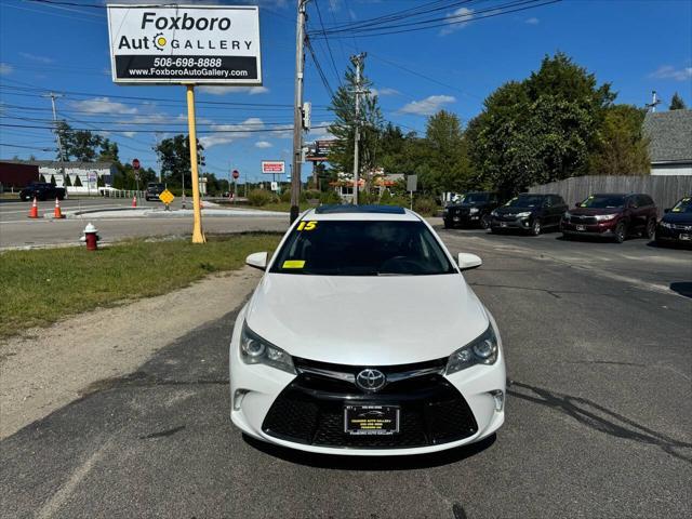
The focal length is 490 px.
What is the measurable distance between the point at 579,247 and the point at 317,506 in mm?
15103

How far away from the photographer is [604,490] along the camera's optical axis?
2719 millimetres

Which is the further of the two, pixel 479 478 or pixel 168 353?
pixel 168 353

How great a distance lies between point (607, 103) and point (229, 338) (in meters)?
49.3

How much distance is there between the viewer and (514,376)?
434cm

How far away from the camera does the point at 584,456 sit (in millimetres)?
3061

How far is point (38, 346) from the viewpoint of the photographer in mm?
5051

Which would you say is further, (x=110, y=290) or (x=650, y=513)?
(x=110, y=290)

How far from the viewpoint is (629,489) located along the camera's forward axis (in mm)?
2729

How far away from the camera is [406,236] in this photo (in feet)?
14.7

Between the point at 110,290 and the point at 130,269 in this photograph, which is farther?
the point at 130,269

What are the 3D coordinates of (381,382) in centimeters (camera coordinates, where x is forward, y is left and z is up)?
(256, -19, -65)

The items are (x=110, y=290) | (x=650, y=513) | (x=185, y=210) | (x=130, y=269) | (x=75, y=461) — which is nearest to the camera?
(x=650, y=513)

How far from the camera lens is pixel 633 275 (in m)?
10.1

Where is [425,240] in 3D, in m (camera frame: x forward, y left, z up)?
(4.50, -0.73, 0.17)

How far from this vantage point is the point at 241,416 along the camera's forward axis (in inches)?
111

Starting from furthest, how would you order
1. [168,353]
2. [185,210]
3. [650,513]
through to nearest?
[185,210] → [168,353] → [650,513]

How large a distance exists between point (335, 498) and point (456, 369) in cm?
96

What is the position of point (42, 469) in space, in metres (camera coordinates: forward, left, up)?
(2.88, 1.79, -1.24)

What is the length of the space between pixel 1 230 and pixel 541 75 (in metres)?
38.2

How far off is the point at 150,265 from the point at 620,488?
898cm

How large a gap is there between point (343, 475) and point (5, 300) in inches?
235

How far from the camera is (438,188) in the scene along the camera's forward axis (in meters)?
56.5
